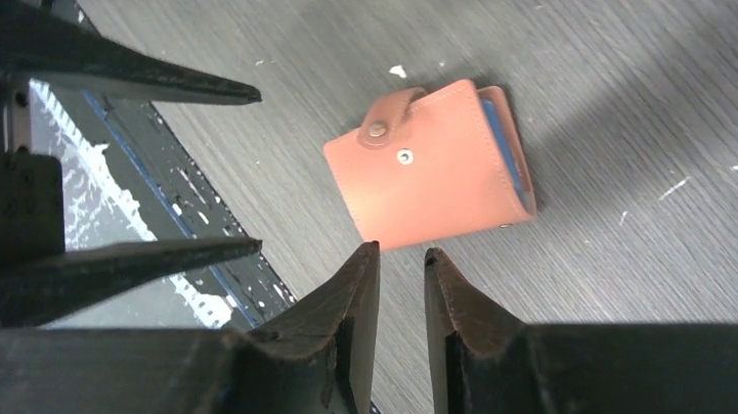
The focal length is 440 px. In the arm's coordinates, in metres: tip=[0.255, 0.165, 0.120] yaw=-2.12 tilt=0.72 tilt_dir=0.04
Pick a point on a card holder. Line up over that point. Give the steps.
Card holder: at (428, 168)
Going straight down, the gripper lands at: (480, 189)
Offset right in the image: about -0.029 m
Offset up in the image: about 0.009 m
Image right, in the arm's axes = (cos(yaw), sin(yaw)) = (cos(-2.12), sin(-2.12)) = (-0.522, -0.853)
Image up, in the arm's axes = (-sin(yaw), cos(yaw)) = (0.853, -0.522)
Move = offset right * image right + offset up * image up = -0.029 * (-0.522, -0.853) + 0.009 * (0.853, -0.522) = (0.023, 0.020) m
Goal = tip + move = (0.255, 0.165) + (0.023, 0.020) = (0.278, 0.185) m
Length of the move = sqrt(0.023^2 + 0.020^2) = 0.030 m
Lined up before the move (within 0.02 m)? 0.030 >= 0.02, so no
